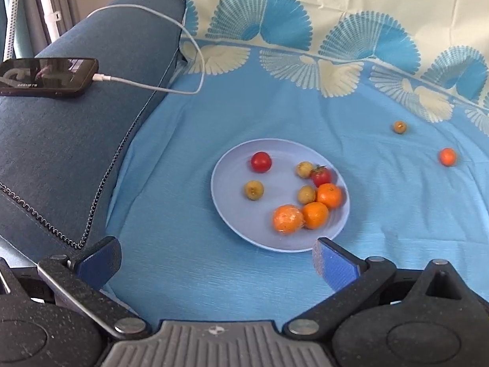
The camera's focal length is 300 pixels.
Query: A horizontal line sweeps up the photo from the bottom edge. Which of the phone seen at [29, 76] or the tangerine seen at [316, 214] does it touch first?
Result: the tangerine
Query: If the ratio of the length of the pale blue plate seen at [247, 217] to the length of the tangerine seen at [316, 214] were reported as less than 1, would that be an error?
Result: yes
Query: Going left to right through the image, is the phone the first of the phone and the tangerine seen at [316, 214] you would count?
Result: yes
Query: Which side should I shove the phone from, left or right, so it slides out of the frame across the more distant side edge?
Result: left
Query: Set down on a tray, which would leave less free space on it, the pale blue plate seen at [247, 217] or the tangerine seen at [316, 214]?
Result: the pale blue plate
